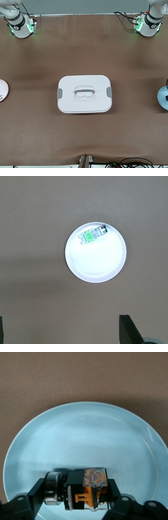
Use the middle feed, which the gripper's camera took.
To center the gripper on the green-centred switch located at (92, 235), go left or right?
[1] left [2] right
[2] right
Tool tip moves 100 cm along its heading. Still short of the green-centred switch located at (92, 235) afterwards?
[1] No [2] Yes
[1] No
